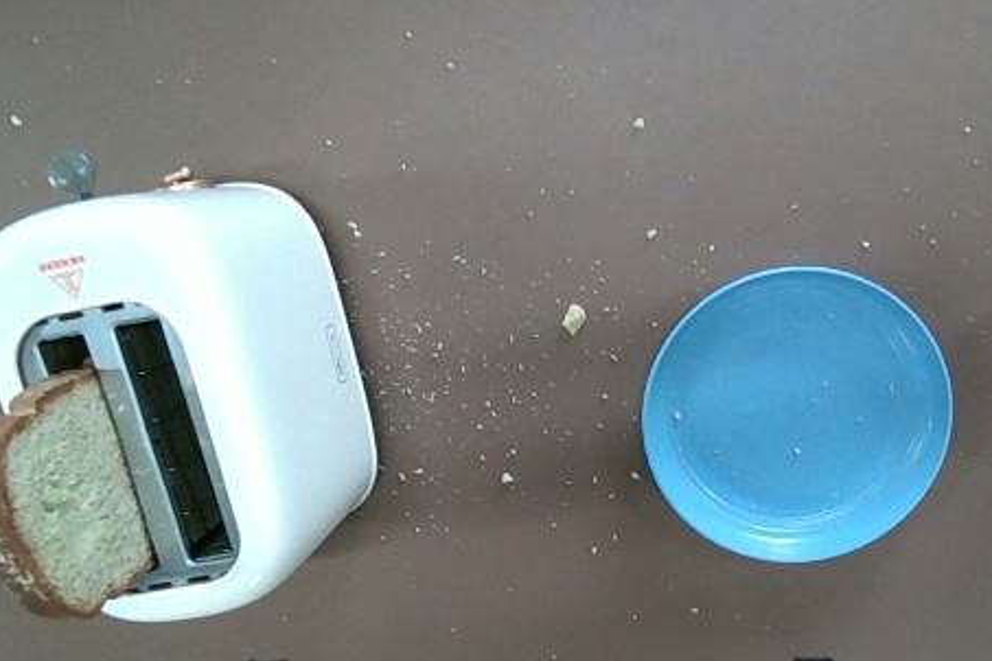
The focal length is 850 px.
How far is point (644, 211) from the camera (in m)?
0.542
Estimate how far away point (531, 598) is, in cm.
60.5
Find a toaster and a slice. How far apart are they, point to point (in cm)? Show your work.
Toaster: pixel (193, 290), depth ≈ 40.8 cm
Slice: pixel (53, 504), depth ≈ 38.1 cm
Difference across the image ≈ 11.2 cm
Depth difference = 40.8 − 38.1 = 2.7 cm
Distance = √(difference across the image² + depth difference²) = √(11.2² + 2.7²) = 11.5 cm
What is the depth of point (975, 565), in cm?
58.0
